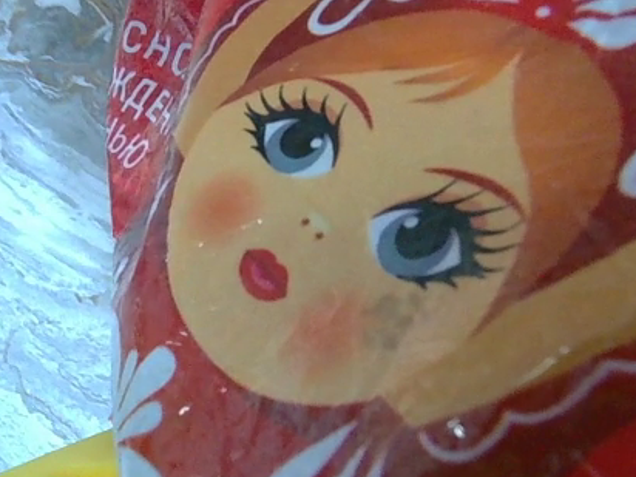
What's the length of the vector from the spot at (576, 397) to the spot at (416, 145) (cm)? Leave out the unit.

2.9

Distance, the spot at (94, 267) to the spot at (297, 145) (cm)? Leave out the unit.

20.0

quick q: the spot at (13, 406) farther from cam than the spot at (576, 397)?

Yes.

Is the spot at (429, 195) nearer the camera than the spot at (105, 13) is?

Yes.

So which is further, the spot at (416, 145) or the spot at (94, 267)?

spot at (94, 267)

